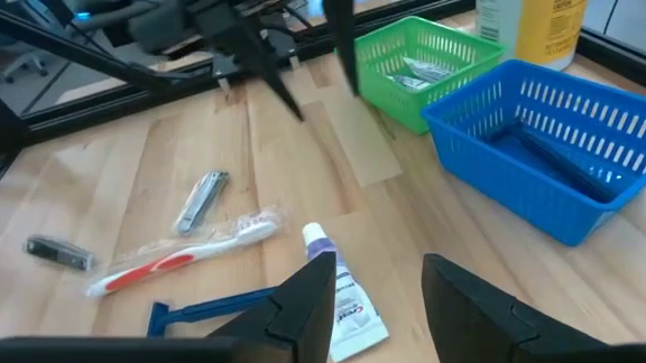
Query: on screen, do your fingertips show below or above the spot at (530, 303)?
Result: The fingertips appear above the spot at (530, 303) in the image.
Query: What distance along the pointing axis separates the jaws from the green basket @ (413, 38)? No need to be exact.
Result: Something like 38 cm.
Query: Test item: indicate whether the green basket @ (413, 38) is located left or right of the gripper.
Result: Going by the photo, right.
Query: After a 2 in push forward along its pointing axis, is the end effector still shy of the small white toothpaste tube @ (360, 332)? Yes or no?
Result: Yes
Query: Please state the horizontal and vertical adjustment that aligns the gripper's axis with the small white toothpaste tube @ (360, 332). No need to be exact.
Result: You'd move 1 cm to the left and 9 cm down.
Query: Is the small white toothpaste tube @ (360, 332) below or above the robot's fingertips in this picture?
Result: In the picture, the small white toothpaste tube @ (360, 332) is below the robot's fingertips.
